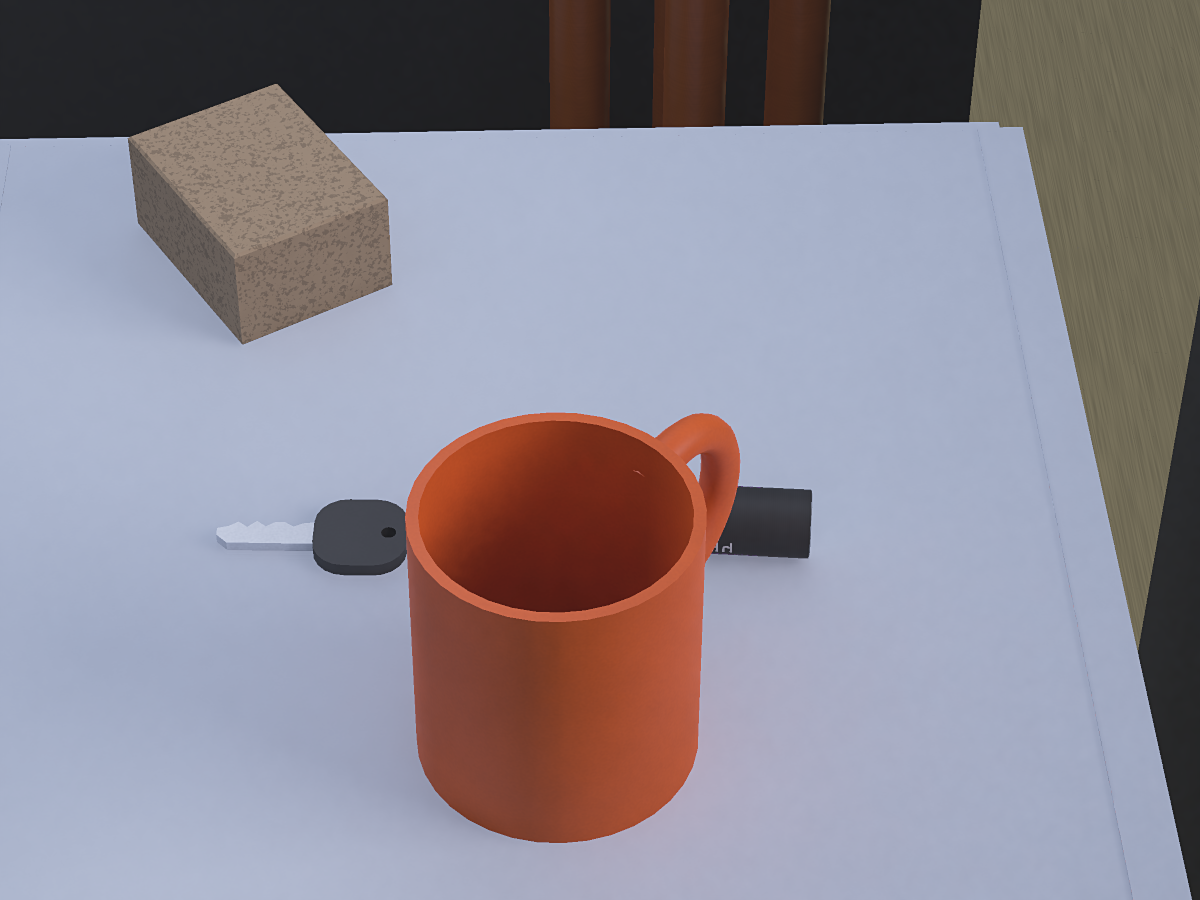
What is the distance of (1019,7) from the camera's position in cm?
301.2

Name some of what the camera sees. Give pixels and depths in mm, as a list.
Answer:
- key (333, 537): 839 mm

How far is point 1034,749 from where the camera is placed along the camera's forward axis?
0.791m

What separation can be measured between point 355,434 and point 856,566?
14.4 cm

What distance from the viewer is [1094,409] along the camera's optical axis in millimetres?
2595

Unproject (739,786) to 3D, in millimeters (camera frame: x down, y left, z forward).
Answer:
(83, -34, 781)

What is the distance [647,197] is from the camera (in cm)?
95.2

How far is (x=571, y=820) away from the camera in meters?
0.762

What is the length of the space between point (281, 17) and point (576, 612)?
0.887m

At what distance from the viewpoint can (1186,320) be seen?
267.8 cm

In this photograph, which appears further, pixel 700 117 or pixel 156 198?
pixel 700 117

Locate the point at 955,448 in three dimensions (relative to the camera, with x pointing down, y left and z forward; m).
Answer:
(0.000, -0.098, 0.871)

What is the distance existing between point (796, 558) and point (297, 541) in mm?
132

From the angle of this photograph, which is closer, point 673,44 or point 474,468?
point 474,468

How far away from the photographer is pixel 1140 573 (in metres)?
2.457

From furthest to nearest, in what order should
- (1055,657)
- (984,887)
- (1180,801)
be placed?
(1180,801) → (1055,657) → (984,887)

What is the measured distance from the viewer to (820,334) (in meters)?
0.906

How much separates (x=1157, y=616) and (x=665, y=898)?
3.719 ft
